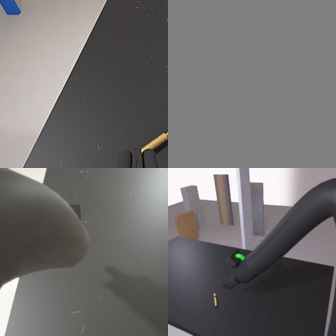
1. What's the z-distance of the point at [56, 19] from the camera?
About 234.4 centimetres
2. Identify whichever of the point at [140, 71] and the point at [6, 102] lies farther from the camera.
The point at [6, 102]
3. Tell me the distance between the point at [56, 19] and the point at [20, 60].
About 65.1 centimetres
